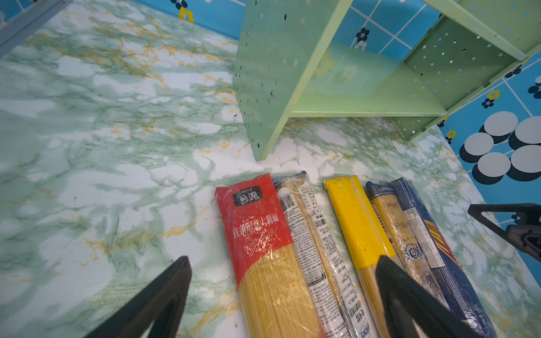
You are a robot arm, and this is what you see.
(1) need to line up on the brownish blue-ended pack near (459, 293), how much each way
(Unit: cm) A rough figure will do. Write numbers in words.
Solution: right thirty centimetres, down twenty-four centimetres
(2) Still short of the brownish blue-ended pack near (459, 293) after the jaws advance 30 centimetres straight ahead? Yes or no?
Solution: no
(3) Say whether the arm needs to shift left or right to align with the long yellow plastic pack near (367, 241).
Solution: right
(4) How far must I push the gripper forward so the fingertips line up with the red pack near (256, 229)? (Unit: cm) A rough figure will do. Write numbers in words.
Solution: thirteen centimetres
